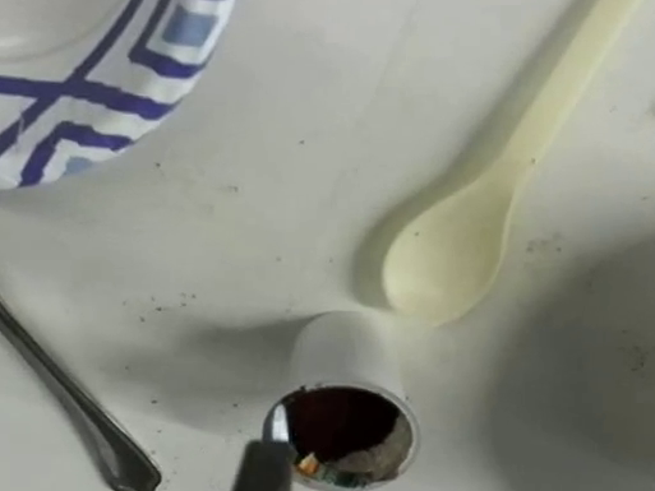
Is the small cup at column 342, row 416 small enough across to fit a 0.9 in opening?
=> no
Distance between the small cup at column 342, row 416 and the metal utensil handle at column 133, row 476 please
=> 0.104 m
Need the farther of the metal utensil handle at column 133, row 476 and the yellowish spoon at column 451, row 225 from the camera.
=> the metal utensil handle
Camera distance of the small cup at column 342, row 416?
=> 0.311 m
